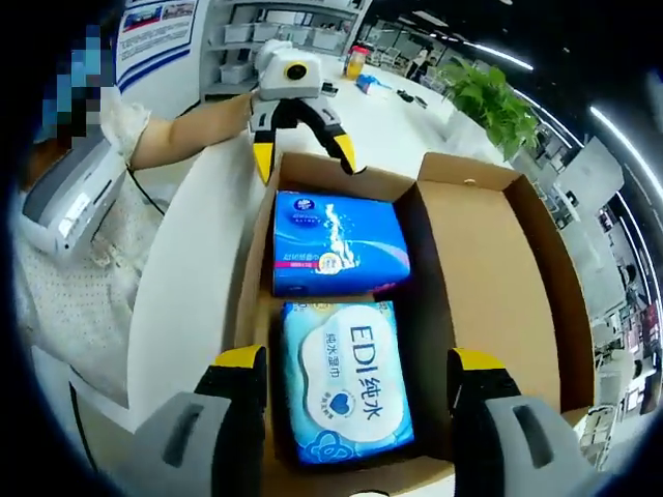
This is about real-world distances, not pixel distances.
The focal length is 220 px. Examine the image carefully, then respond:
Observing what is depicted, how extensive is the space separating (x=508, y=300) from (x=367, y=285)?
141mm

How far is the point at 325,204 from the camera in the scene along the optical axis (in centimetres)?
21.3

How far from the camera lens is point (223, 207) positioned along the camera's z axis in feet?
0.80

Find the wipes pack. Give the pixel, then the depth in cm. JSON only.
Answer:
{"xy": [347, 378], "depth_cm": 13.5}

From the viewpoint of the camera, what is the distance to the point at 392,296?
247 millimetres

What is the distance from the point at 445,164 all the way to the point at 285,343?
24.1 cm

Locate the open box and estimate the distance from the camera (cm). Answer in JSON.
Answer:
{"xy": [497, 259], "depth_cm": 18.7}

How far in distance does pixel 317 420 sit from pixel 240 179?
0.992 feet

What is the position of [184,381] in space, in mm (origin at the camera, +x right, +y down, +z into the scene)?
(-154, 121, 133)

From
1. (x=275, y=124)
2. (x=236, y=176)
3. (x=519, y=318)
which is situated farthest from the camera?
(x=236, y=176)

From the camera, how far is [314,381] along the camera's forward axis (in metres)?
0.13

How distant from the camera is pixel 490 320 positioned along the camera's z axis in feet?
0.50

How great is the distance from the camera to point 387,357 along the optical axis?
153 millimetres

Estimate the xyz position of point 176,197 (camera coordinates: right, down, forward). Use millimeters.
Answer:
(-240, -77, 226)

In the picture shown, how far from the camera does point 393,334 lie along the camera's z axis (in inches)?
6.63

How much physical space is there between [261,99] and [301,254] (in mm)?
202

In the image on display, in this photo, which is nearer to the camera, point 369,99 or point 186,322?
point 186,322

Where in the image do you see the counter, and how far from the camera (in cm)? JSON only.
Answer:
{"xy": [192, 269], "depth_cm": 19.2}

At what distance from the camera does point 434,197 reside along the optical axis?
0.22 meters

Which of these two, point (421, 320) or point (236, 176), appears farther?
point (236, 176)
